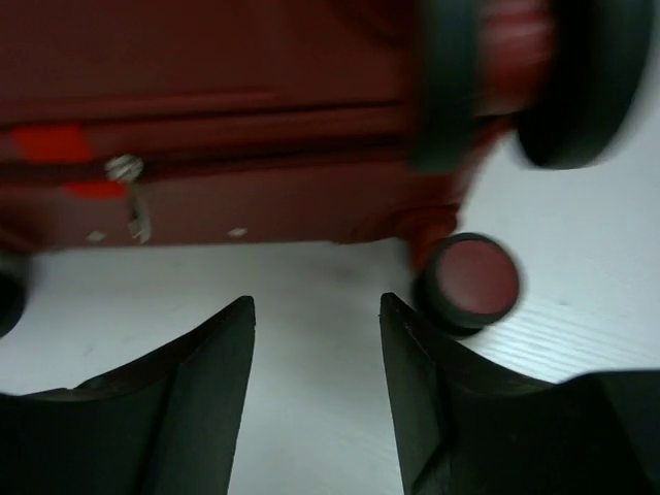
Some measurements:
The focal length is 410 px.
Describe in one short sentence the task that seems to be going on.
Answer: The gripper seems to be approaching a dark red object on a pale surface.
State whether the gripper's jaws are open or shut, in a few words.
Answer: open, with a gap between them
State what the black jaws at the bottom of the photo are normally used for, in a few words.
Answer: gripping and holding objects
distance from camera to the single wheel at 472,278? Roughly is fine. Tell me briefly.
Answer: From the lens, the single wheel at 472,278 is about 220 millimeters away.
